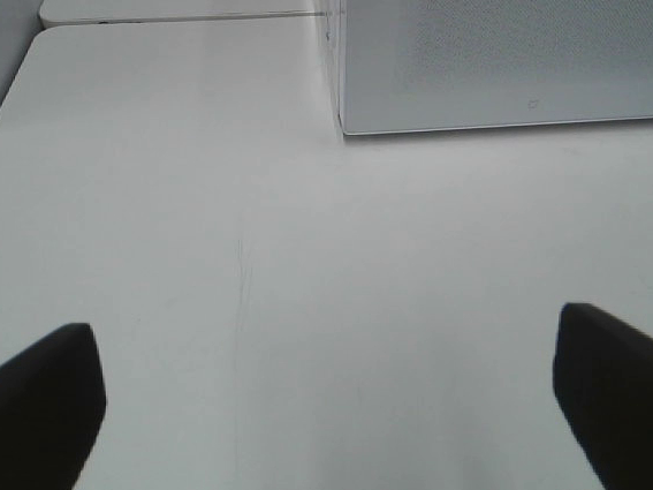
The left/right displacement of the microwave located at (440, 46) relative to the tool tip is 3.7 inches right.
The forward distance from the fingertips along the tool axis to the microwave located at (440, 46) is 15.1 inches.
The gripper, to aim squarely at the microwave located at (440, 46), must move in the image up.
